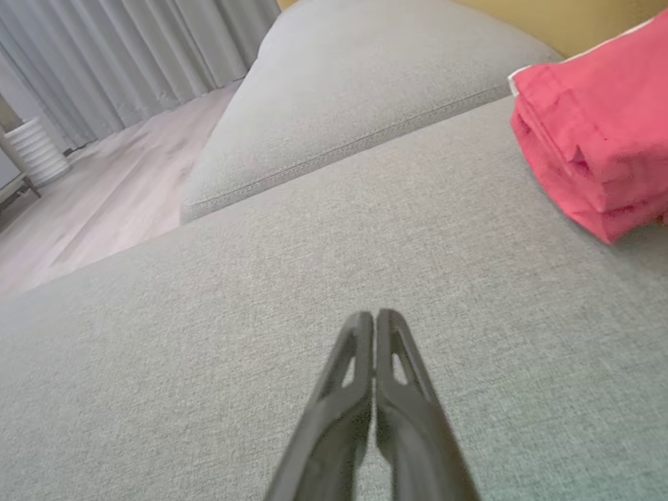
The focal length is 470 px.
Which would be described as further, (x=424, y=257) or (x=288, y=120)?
(x=288, y=120)

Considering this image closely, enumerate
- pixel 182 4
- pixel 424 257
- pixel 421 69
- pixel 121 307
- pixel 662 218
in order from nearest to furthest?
pixel 662 218 → pixel 424 257 → pixel 121 307 → pixel 421 69 → pixel 182 4

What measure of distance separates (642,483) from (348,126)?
1.719 feet

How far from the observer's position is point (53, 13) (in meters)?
3.39

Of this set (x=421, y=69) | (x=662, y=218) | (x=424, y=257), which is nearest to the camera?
(x=662, y=218)

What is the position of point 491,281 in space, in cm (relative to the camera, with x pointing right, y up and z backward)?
(7.2, -1.4, -21.0)

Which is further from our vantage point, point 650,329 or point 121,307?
point 121,307

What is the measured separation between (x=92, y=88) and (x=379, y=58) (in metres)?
3.58

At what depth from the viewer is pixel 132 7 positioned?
3376 mm

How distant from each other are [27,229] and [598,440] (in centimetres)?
274.4

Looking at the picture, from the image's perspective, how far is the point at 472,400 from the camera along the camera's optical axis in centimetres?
16.6

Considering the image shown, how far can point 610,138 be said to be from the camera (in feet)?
0.63

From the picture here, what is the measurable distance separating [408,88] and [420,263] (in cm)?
41.9

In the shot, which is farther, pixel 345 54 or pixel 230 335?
pixel 345 54

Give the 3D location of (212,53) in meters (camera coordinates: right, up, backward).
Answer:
(-0.863, 1.402, -3.538)

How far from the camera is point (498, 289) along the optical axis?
20.4 cm

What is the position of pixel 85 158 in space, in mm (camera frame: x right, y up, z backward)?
(-1695, 621, -3381)

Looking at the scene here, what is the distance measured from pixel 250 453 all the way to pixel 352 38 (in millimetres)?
880

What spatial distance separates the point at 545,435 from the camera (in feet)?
0.48

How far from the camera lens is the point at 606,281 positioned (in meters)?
0.19

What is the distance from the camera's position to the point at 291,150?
611 mm

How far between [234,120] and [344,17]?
0.59 meters

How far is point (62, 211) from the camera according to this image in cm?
238.2
